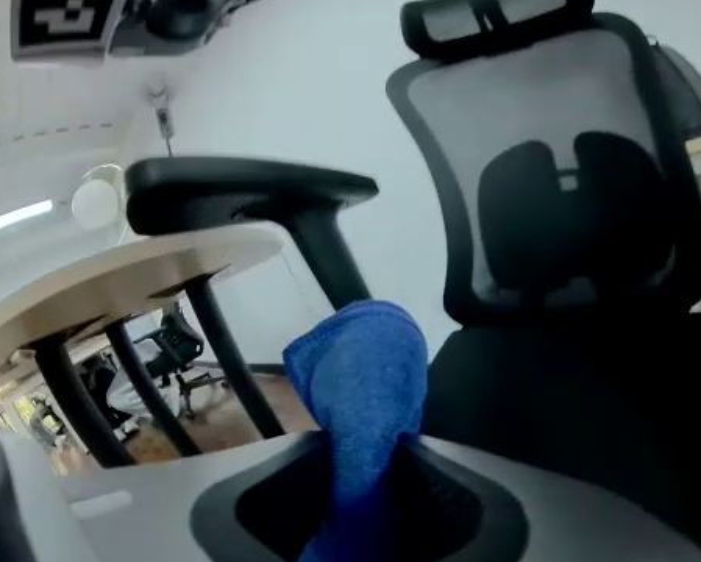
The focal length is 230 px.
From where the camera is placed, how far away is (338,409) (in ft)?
0.29

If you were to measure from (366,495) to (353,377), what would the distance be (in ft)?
0.16

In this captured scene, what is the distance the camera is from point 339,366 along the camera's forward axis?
9.6 cm

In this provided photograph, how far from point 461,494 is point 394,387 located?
4.9 centimetres

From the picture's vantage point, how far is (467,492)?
0.04 m

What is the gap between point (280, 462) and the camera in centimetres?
5.9

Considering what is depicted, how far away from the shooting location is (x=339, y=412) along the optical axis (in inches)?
3.46

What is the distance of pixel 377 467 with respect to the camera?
0.247ft

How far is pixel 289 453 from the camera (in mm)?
65

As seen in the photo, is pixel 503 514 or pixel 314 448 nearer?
pixel 503 514

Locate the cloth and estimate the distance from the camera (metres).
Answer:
(366, 389), 0.090 metres

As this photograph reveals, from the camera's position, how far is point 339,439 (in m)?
0.08

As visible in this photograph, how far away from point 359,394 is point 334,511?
53 millimetres

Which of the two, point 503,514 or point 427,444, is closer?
point 503,514

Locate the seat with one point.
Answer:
(619, 389)

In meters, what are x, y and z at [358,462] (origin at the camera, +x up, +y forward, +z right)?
(-0.072, 0.077, 0.002)

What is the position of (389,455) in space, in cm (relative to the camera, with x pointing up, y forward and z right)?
(-7.0, 7.8, 1.5)

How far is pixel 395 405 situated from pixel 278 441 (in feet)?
0.16
